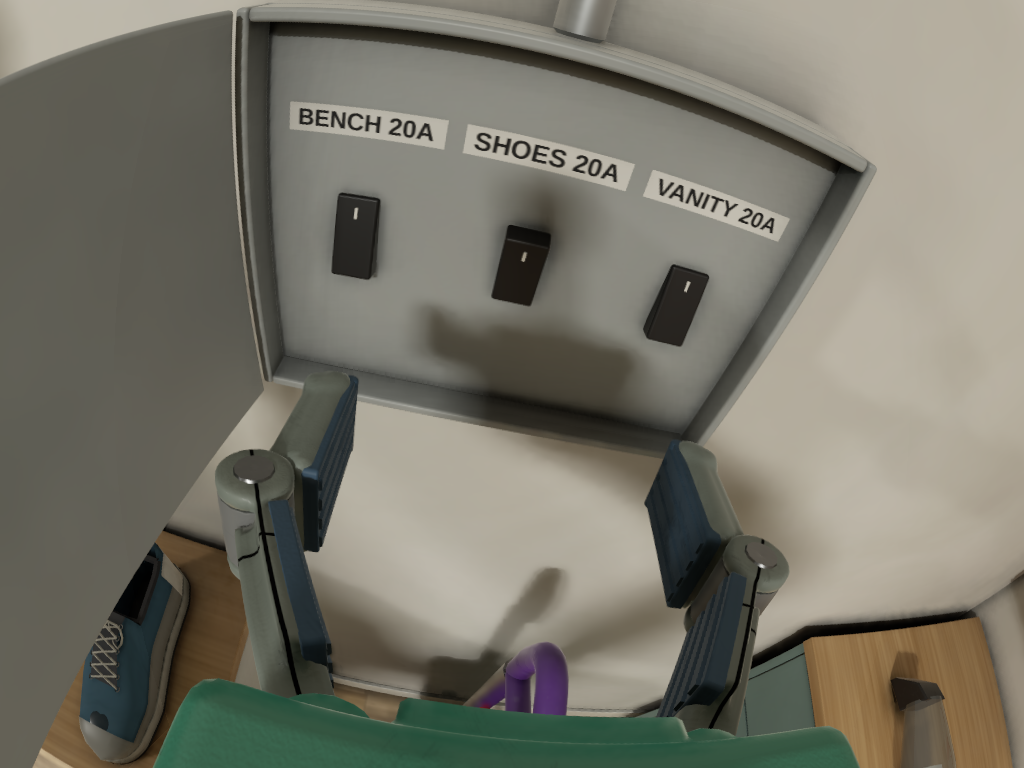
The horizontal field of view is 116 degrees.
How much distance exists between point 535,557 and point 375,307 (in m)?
0.361

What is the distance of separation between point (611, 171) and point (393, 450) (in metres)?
0.288

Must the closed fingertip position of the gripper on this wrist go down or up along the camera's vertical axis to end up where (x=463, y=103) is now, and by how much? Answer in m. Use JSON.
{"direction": "up", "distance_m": 0.130}

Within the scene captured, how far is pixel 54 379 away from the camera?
113 mm

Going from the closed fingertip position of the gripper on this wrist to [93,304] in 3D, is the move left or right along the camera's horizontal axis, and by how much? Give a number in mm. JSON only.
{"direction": "left", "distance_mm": 135}

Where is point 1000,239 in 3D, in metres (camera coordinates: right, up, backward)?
(0.326, 0.096, -0.216)

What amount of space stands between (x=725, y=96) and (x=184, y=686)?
28.36 inches

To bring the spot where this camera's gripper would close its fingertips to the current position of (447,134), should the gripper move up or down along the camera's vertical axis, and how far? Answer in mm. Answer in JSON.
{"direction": "up", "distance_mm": 121}

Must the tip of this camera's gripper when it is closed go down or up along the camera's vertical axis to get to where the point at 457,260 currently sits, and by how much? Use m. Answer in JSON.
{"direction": "up", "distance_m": 0.077}

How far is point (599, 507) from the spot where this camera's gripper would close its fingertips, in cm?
33.8

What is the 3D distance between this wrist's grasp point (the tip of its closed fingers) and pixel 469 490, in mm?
321

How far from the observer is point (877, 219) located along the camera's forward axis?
0.750 feet

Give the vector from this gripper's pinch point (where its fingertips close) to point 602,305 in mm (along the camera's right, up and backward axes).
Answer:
(45, 58, -118)

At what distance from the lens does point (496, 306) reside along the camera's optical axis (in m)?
0.249

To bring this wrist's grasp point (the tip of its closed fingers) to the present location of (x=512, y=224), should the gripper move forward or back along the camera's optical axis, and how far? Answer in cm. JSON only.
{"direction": "forward", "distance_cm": 9.1}

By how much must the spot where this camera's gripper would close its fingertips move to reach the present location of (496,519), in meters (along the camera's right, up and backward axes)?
(-0.014, -0.108, -0.342)

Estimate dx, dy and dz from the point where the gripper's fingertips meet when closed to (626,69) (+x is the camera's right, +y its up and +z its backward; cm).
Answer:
(4.0, 12.8, -2.3)

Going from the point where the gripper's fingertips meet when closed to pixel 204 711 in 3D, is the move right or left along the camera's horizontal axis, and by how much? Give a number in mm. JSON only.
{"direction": "left", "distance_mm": 26}

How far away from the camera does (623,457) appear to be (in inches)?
15.32

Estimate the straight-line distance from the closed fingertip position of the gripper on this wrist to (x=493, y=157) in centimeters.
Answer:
13.2
